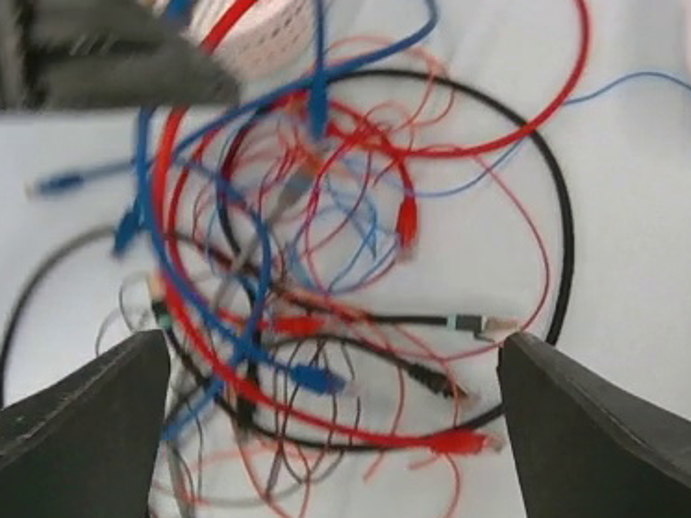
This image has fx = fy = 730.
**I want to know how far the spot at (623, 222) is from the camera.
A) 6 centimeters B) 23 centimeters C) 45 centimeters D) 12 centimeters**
C) 45 centimeters

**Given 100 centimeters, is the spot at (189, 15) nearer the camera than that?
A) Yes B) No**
A) Yes

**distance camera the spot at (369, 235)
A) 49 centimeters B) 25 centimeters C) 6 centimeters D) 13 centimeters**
A) 49 centimeters

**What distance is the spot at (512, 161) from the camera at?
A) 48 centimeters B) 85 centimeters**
A) 48 centimeters

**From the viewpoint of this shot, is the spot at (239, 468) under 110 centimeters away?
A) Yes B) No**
A) Yes

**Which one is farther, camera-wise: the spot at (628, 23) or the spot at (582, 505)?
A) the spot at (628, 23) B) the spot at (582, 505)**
A) the spot at (628, 23)

